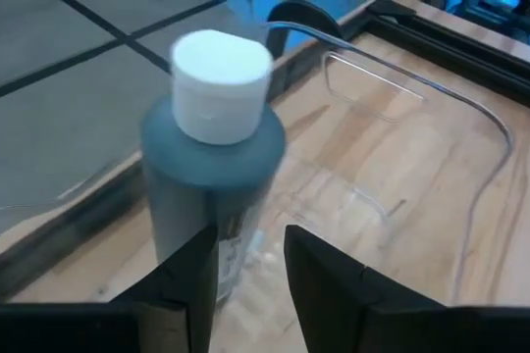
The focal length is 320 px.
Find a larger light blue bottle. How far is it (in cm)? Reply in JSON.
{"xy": [212, 128], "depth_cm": 8.8}
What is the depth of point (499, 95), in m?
0.396
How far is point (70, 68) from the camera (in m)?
1.665
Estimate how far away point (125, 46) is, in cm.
183.3
